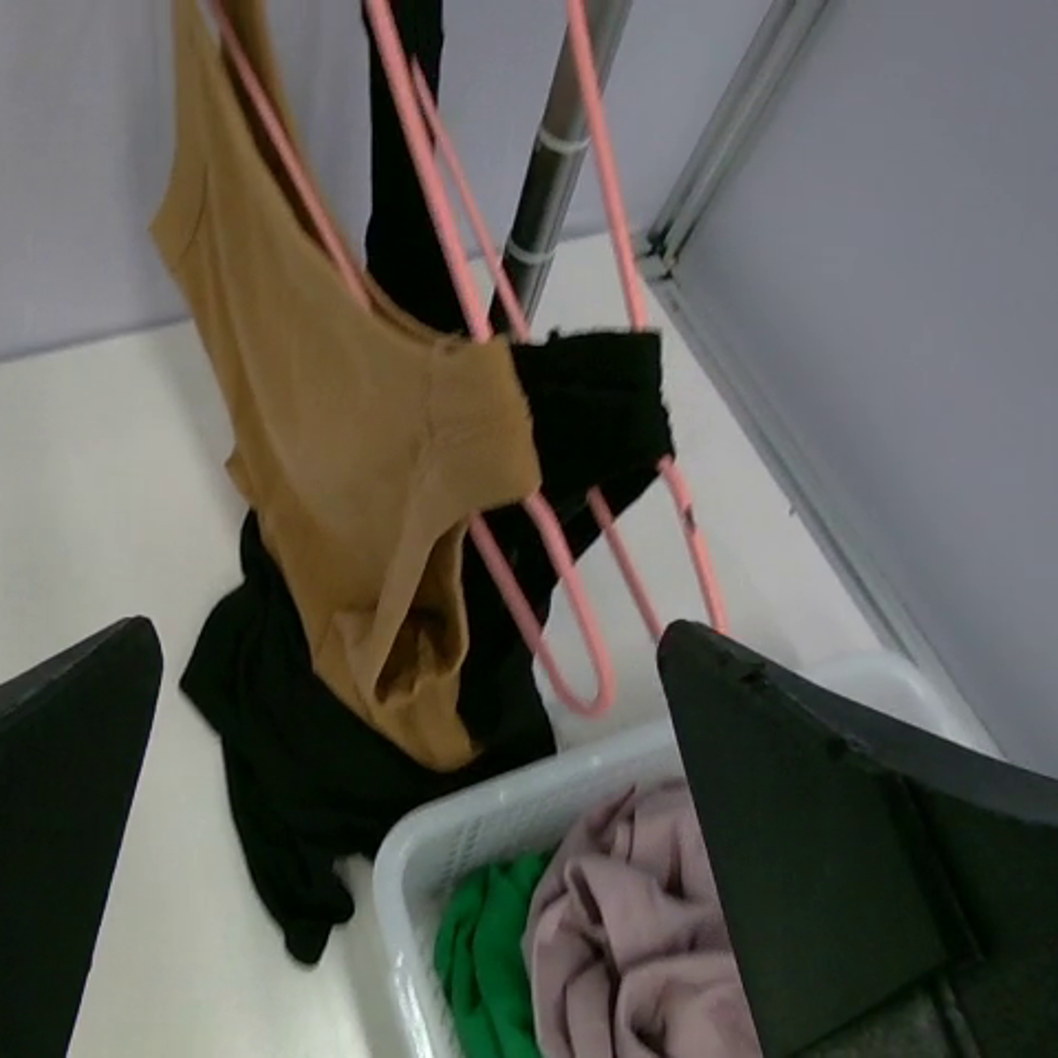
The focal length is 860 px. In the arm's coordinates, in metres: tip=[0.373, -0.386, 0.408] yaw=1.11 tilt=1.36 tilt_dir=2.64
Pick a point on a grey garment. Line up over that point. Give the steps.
Grey garment: at (633, 975)
Going straight down, the gripper lands at: (291, 883)
Error right in the image ≈ 0.154 m
Error up in the image ≈ -0.047 m
Image right, in the arm's axes = (cos(yaw), sin(yaw)) = (cos(1.11), sin(1.11)) = (0.445, 0.896)
Image up, in the arm's axes = (-sin(yaw), cos(yaw)) = (-0.896, 0.445)
Move = error right × image right + error up × image up = 0.154 × (0.445, 0.896) + (-0.047) × (-0.896, 0.445) = (0.111, 0.117) m
Target = tip + move = (0.373, -0.386) + (0.111, 0.117) = (0.484, -0.269) m
Length of the move = √(0.111² + 0.117²) = 0.161 m
Lined up already (within 0.02 m)? 0.161 ≥ 0.02, so no
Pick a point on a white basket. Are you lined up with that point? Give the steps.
White basket: at (516, 814)
Going straight down, the gripper lands at: (291, 883)
Error right in the image ≈ 0.108 m
Error up in the image ≈ 0.028 m
Image right, in the arm's axes = (cos(yaw), sin(yaw)) = (cos(1.11), sin(1.11)) = (0.445, 0.896)
Image up, in the arm's axes = (-sin(yaw), cos(yaw)) = (-0.896, 0.445)
Move = error right × image right + error up × image up = 0.108 × (0.445, 0.896) + 0.028 × (-0.896, 0.445) = (0.023, 0.109) m
Target = tip + move = (0.373, -0.386) + (0.023, 0.109) = (0.396, -0.277) m
Length of the move = √(0.023² + 0.109²) = 0.111 m
Lined up (within 0.02 m)? 0.111 ≥ 0.02, so no
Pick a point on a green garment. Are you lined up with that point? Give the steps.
Green garment: at (481, 968)
Going straight down, the gripper lands at: (291, 883)
Error right in the image ≈ 0.092 m
Error up in the image ≈ -0.043 m
Image right, in the arm's axes = (cos(yaw), sin(yaw)) = (cos(1.11), sin(1.11)) = (0.445, 0.896)
Image up, in the arm's axes = (-sin(yaw), cos(yaw)) = (-0.896, 0.445)
Move = error right × image right + error up × image up = 0.092 × (0.445, 0.896) + (-0.043) × (-0.896, 0.445) = (0.079, 0.063) m
Target = tip + move = (0.373, -0.386) + (0.079, 0.063) = (0.452, -0.323) m
Length of the move = √(0.079² + 0.063²) = 0.101 m
Lined up (within 0.02 m)? 0.101 ≥ 0.02, so no
